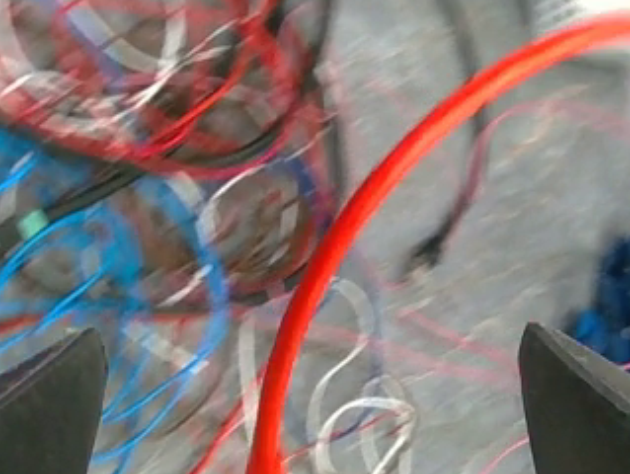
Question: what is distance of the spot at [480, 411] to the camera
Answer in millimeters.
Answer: 494

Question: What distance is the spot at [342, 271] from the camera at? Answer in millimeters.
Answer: 432

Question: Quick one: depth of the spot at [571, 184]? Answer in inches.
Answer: 24.7

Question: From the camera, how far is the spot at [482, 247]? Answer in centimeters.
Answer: 52.9

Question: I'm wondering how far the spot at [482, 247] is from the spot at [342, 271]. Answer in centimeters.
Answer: 13.9

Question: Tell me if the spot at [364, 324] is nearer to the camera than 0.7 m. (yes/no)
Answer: yes

